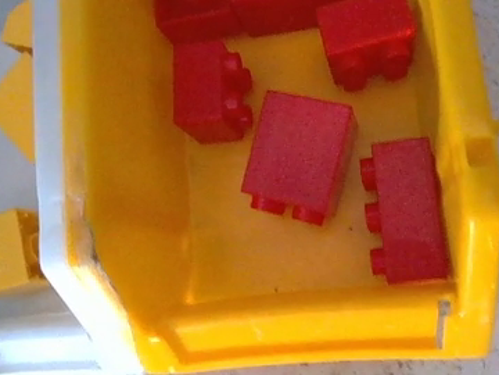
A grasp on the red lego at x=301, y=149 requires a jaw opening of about 0.03 m.
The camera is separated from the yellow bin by 0.22 m.
